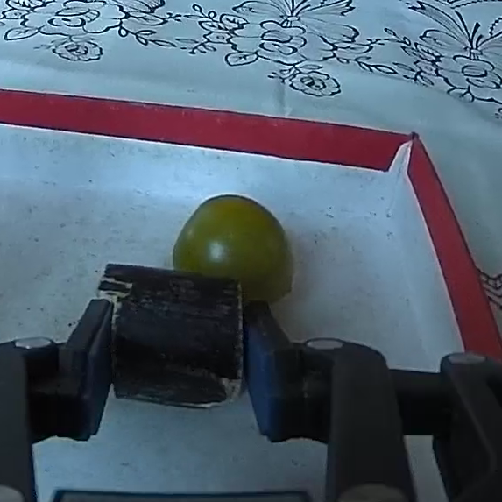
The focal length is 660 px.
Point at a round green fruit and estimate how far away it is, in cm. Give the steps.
Location: (234, 247)
Opposite edges: (186, 222), (292, 269)
Apparent size = √((292 - 186)² + (269 - 222)²) = 116 px
Physical size ≈ 3.2 cm
Distance from the camera = focal length · physical size / apparent size = 660 · 3.2 / 116 = 18.2 cm
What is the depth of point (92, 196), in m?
0.23
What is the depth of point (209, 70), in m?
0.32
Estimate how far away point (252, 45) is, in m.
0.35
